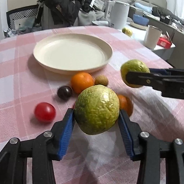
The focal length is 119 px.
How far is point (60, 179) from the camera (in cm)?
10.4
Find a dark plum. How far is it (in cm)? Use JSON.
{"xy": [64, 92], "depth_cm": 19.3}
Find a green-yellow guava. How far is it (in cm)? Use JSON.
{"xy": [96, 110], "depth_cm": 10.1}
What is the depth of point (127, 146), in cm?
7.5
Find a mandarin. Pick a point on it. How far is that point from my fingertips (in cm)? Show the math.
Where the fingertips would meet: at (96, 112), depth: about 13.1 cm
Mandarin: at (82, 82), depth: about 20.2 cm
Ahead = object depth - fingertip depth = 20.2 - 13.1 = 7.1 cm
Right of the fingertips: about -2.4 cm
Down from the fingertips: about -3.2 cm
Distance = sqrt(ahead^2 + right^2 + down^2) = sqrt(7.1^2 + (-2.4)^2 + (-3.2)^2) = 8.1 cm
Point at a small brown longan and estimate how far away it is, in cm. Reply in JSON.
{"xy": [101, 80], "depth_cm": 22.1}
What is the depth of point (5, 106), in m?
0.17
